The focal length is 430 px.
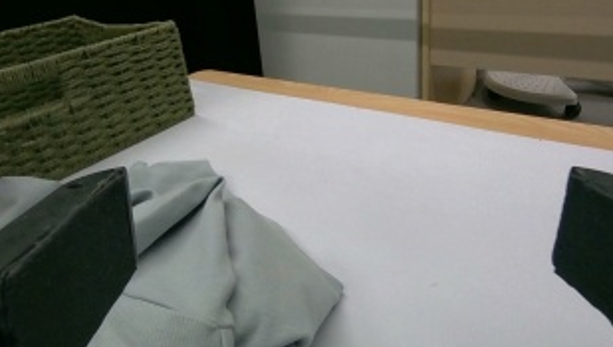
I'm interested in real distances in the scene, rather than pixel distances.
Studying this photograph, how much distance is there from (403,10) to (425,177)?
1.183m

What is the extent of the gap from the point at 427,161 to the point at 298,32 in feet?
4.438

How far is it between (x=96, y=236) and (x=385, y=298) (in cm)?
20.6

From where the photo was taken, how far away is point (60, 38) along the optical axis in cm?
61.8

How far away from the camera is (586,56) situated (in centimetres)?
120.7

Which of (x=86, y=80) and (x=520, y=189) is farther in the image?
(x=86, y=80)

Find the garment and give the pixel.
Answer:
(203,280)

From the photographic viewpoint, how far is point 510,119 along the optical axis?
1.584 feet

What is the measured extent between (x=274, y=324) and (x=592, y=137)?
386mm

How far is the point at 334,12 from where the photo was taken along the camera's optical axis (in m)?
1.512

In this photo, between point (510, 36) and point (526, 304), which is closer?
point (526, 304)

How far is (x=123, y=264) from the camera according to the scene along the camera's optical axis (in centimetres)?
8.9

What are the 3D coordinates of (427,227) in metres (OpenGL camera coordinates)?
(0.086, -0.038, -0.309)

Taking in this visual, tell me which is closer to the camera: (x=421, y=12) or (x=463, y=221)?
(x=463, y=221)

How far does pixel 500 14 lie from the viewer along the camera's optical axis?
128.1 centimetres

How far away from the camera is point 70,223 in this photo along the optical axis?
71 millimetres

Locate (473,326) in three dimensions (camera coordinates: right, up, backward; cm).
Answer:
(8.9, -8.1, -23.4)

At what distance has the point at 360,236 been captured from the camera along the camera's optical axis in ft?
1.009
